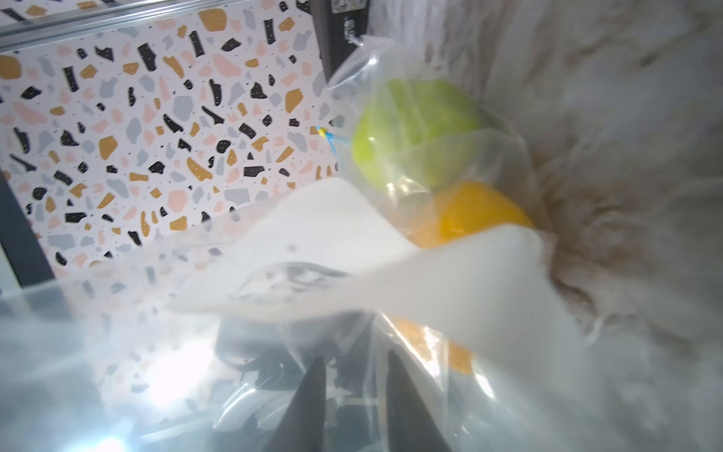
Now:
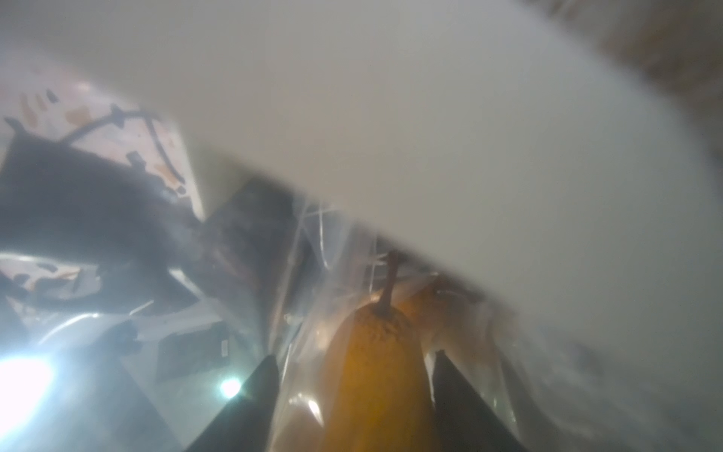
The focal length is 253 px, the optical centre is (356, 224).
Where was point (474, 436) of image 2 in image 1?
on the gripper
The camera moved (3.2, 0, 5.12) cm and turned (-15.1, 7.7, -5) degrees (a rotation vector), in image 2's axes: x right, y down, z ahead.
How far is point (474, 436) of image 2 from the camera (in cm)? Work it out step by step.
In image 1: it moves with the camera, so can't triangulate
Depth ≈ 6.4 cm
